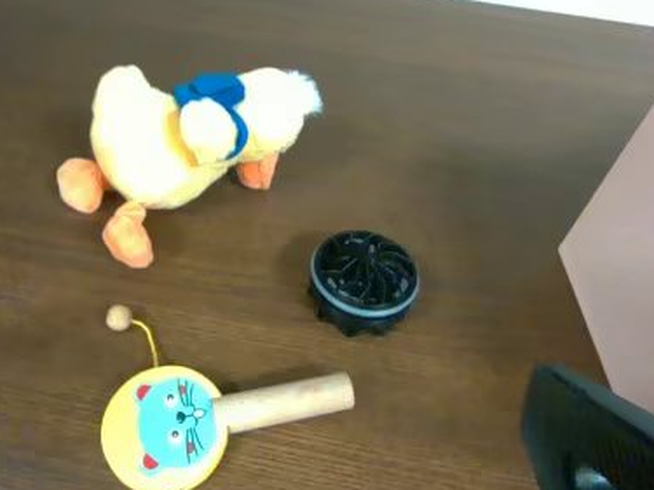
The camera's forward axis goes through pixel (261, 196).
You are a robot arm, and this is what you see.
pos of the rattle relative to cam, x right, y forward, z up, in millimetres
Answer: (-35, 221, -87)
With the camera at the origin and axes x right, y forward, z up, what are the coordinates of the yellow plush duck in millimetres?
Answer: (-44, 280, 28)
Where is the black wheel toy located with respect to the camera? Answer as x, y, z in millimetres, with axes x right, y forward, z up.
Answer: (49, 266, -42)
